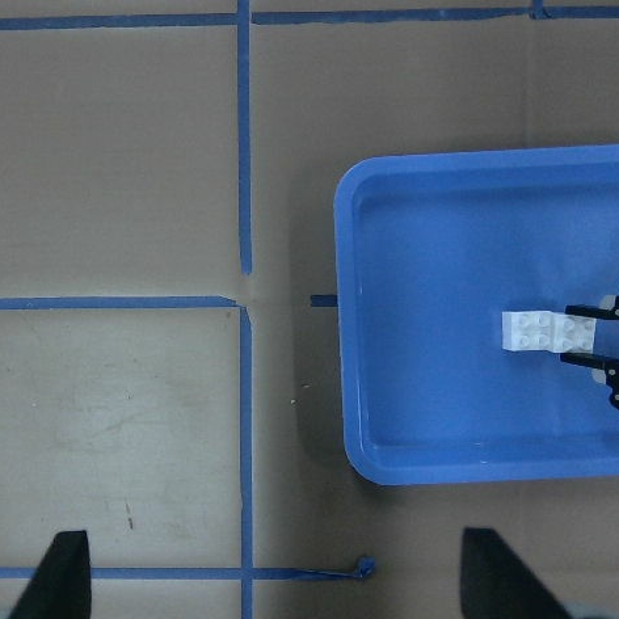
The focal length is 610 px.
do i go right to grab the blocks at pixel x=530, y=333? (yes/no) Yes
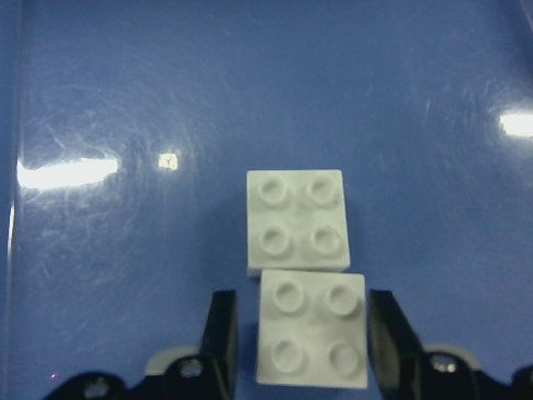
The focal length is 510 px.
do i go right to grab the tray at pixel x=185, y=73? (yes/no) No
